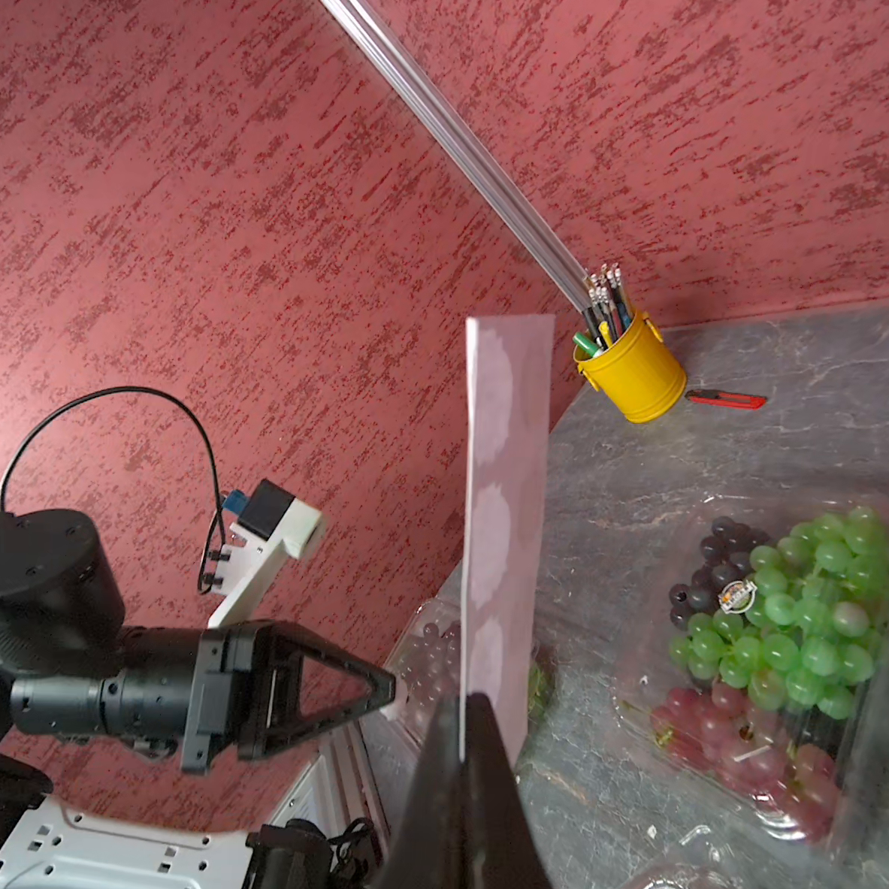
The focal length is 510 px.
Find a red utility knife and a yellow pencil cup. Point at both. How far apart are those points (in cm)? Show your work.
Red utility knife: pixel (704, 396), depth ~ 60.6 cm
Yellow pencil cup: pixel (634, 370), depth ~ 62.7 cm
Offset in the image plane ~ 8.3 cm
Depth offset = 62.7 - 60.6 = 2.1 cm
Total distance = sqrt(offset in the image plane**2 + depth offset**2) = sqrt(8.3**2 + 2.1**2) = 8.6 cm
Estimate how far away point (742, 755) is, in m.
0.309
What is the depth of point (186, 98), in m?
0.646
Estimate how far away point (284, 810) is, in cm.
74.2
